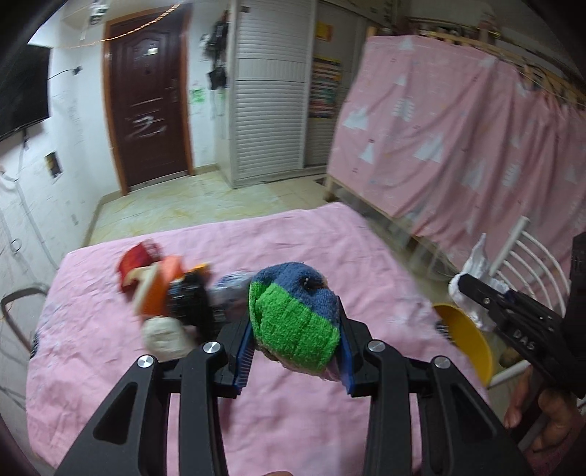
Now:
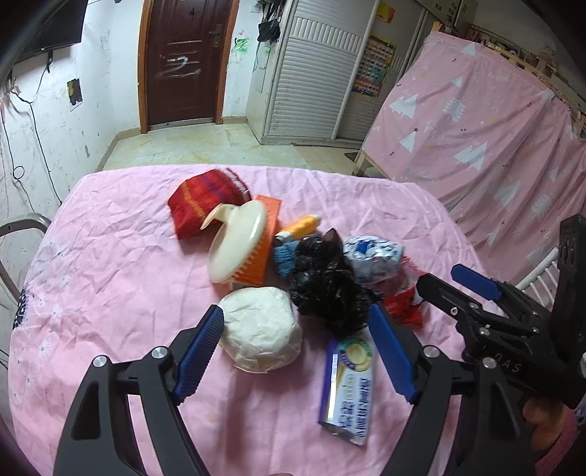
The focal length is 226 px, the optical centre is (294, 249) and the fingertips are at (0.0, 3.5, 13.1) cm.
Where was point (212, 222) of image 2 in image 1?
[134, 280]
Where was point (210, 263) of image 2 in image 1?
[132, 308]
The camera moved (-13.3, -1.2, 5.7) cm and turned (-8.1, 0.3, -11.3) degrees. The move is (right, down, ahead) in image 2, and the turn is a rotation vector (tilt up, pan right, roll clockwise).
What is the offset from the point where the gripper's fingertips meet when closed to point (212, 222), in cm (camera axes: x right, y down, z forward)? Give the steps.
Match in image 1: (134, 280)
Lens distortion: too large to triangulate
Depth: about 18.9 cm
Right of the camera: about -7.2 cm
Down from the camera: about -2.4 cm
From the fingertips = (right, down, depth) - fingertips = (-7.2, -2.4, 18.9) - (0.0, 3.5, 13.1) = (-7.2, -5.9, 5.8) cm
Between the fingers? no
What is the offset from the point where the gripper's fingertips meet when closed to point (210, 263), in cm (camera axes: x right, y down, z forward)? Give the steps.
Match in image 1: (132, 308)
Lens distortion: too large to triangulate
Depth: about 15.6 cm
Right of the camera: about -6.1 cm
Down from the camera: about 1.0 cm
From the fingertips = (right, down, depth) - fingertips = (-6.1, 1.0, 15.6) - (0.0, 3.5, 13.1) = (-6.1, -2.5, 2.5) cm
Between the fingers? no
